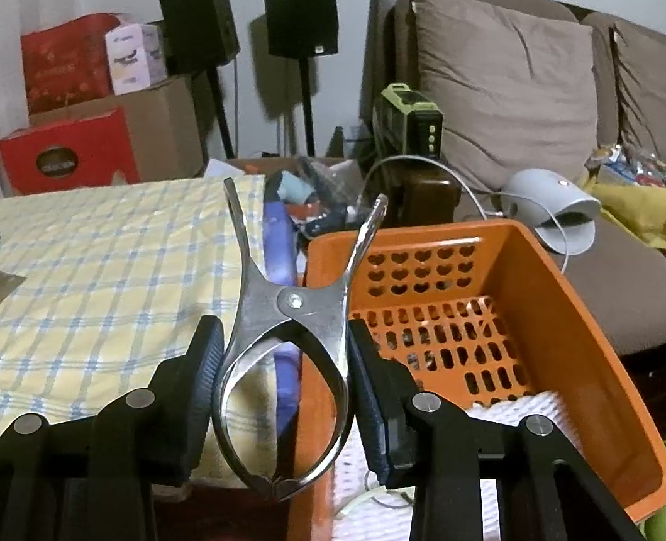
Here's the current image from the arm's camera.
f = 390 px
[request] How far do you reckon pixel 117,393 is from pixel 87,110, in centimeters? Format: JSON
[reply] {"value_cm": 76.4}
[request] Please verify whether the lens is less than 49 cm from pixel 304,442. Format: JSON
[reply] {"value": true}
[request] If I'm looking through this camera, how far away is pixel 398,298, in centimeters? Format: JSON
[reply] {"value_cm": 43.1}
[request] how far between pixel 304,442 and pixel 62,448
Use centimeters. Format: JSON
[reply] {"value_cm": 17.2}
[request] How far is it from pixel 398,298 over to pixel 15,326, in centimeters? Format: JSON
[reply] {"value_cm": 38.2}
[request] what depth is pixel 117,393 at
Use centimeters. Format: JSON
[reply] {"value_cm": 19.6}
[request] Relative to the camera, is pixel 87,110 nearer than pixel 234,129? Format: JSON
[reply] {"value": true}
